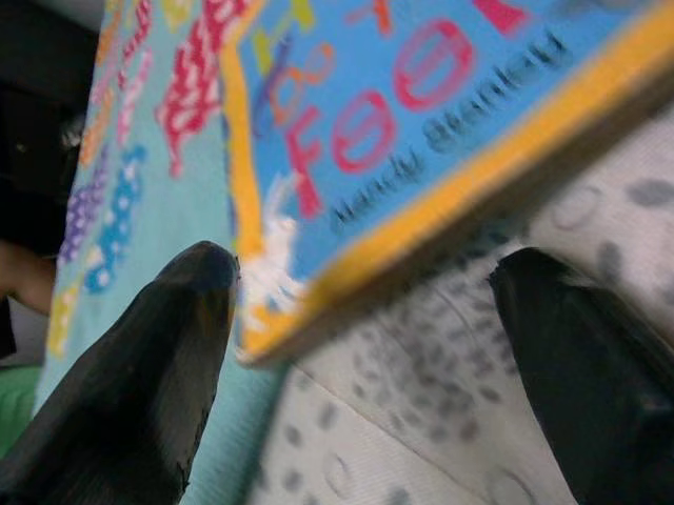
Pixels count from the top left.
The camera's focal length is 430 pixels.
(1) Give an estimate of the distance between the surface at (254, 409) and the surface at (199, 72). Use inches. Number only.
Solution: 10.6
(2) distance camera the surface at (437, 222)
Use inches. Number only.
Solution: 4.2
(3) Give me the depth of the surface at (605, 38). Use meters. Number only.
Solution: 0.086
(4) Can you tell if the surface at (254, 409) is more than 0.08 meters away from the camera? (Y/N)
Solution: Y
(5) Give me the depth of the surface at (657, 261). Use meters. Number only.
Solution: 0.082
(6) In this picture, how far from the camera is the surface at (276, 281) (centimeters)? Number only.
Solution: 14.6
